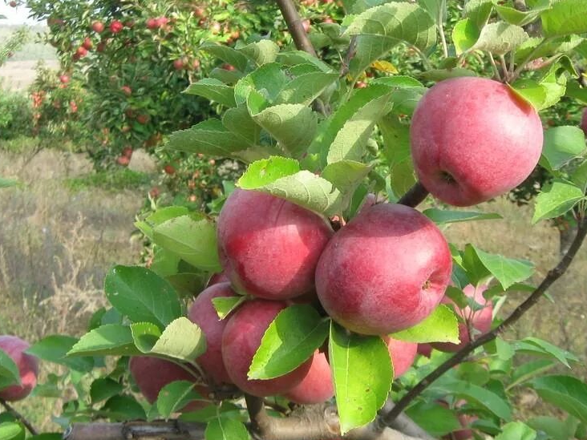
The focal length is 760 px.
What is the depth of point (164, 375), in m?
0.769
